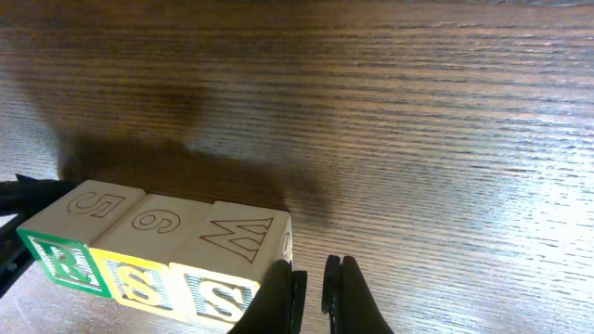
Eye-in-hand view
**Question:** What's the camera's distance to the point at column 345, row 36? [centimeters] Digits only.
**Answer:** 7.4

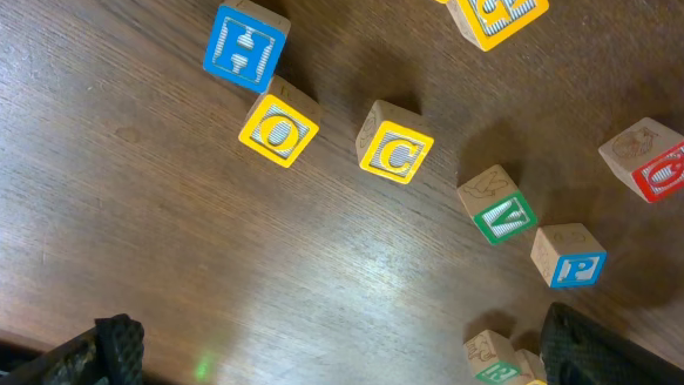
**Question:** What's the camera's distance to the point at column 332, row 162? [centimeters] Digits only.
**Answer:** 23.5

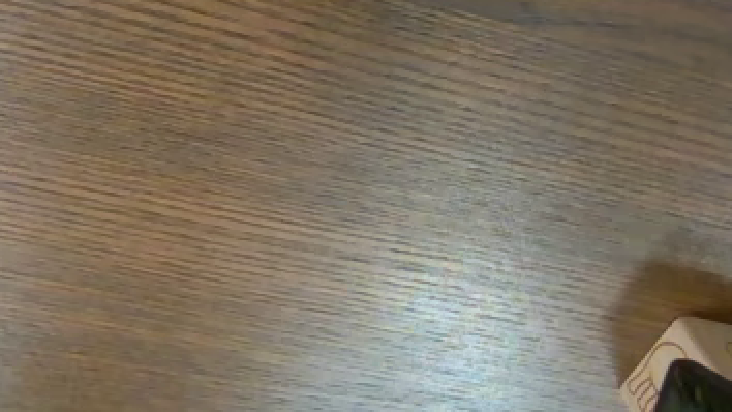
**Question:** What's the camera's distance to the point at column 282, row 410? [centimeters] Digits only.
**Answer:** 18.8

